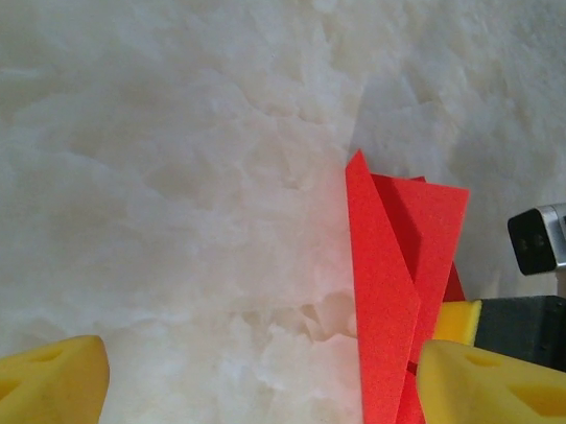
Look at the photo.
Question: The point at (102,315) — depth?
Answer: approx. 6.5 inches

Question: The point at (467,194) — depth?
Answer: approx. 8.5 inches

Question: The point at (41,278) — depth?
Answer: approx. 6.0 inches

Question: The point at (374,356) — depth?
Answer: approx. 9.0 inches

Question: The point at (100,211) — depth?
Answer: approx. 6.7 inches

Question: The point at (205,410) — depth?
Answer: approx. 7.2 inches

